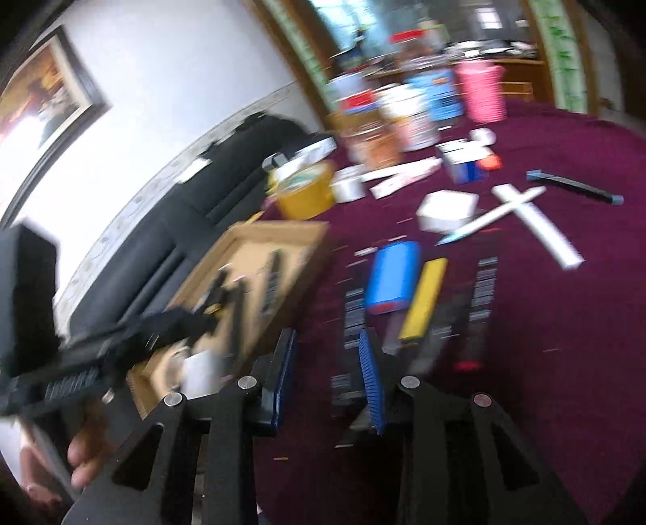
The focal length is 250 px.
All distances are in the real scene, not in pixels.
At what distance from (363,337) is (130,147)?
1.53 metres

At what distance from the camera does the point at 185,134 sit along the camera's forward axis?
1.12m

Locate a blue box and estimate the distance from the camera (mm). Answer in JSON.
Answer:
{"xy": [393, 275], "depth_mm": 214}

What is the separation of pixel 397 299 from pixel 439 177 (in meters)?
0.23

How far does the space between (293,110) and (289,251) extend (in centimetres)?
171.5

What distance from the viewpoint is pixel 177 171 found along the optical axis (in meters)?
1.15

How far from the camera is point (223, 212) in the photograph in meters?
1.15

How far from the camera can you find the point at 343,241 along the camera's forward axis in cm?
31.8

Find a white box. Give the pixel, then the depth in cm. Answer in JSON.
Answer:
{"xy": [447, 211], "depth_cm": 23.9}

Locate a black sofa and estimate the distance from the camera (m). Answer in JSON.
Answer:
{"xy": [194, 225], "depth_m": 1.053}

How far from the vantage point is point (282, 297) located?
0.23 metres

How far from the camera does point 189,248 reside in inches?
40.76

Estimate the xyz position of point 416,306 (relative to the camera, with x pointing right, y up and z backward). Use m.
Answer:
(0.080, -0.029, -0.205)

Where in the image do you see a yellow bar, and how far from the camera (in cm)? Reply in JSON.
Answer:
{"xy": [423, 298], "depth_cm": 20.6}

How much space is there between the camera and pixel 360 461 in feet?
0.47

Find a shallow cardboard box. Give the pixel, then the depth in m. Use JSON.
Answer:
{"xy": [277, 227], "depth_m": 0.328}

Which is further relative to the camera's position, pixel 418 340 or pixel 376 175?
pixel 376 175

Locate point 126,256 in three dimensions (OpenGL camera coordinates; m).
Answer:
(-0.938, 0.079, -0.898)

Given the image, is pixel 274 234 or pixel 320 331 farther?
pixel 274 234

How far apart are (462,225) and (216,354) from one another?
0.29m

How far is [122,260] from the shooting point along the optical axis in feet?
2.91

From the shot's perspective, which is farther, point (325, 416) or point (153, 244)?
point (153, 244)
